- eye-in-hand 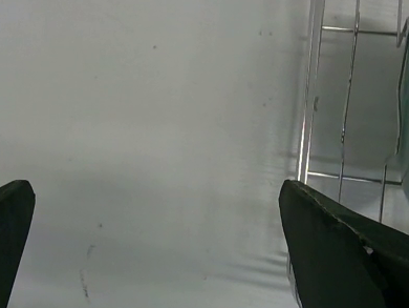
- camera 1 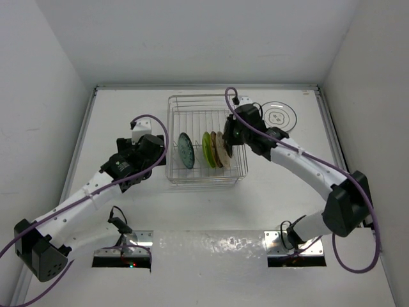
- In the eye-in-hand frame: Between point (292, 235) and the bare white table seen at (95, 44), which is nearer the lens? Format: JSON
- {"result": "point (292, 235)"}
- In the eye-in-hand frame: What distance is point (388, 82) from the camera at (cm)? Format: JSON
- {"result_cm": 32.6}
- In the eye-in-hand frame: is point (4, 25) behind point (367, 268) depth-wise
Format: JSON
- {"result": true}
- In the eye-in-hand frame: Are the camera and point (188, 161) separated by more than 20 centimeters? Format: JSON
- {"result": true}
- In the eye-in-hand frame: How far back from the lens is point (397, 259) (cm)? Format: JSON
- {"result_cm": 8.0}
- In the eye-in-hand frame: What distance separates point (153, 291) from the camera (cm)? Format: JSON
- {"result_cm": 32.4}
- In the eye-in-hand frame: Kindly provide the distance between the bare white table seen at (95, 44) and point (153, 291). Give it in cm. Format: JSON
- {"result_cm": 20.8}
